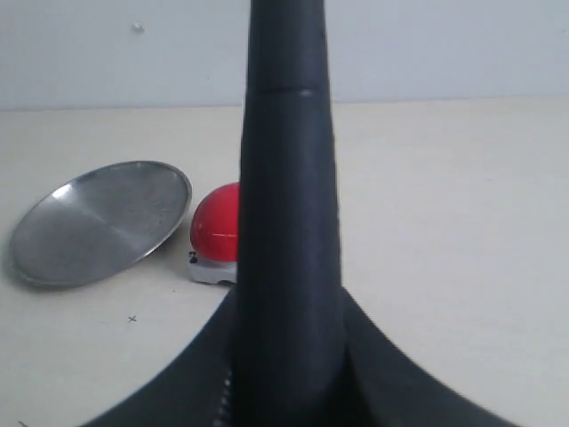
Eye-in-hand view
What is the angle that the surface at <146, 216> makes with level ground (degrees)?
3 degrees
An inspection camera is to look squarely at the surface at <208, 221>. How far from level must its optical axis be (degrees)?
51 degrees
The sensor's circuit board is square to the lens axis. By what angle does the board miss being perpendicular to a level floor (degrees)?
41 degrees
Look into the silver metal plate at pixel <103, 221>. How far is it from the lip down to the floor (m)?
0.014 metres
